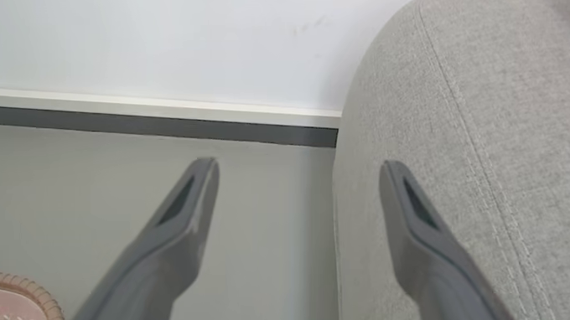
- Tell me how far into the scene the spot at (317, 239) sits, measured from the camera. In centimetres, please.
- 54.4 centimetres
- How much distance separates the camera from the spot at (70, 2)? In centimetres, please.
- 50.8 centimetres
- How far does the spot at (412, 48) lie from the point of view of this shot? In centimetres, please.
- 28.4 centimetres
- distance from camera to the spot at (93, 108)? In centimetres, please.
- 61.3 centimetres
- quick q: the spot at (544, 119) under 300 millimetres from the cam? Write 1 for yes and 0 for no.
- 1
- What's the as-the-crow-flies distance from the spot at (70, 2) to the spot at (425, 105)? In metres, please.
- 0.468 metres
